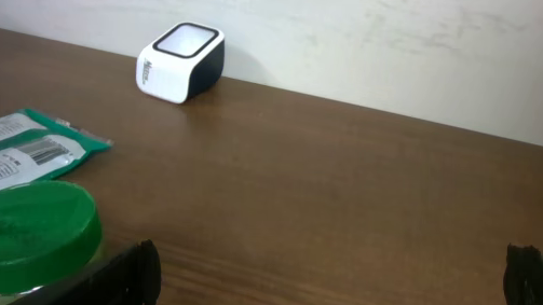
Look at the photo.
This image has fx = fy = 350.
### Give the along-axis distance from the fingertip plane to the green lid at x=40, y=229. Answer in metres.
0.080 m.

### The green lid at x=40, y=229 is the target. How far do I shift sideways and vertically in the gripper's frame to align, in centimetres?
Left by 15.6 cm, down by 5.5 cm.

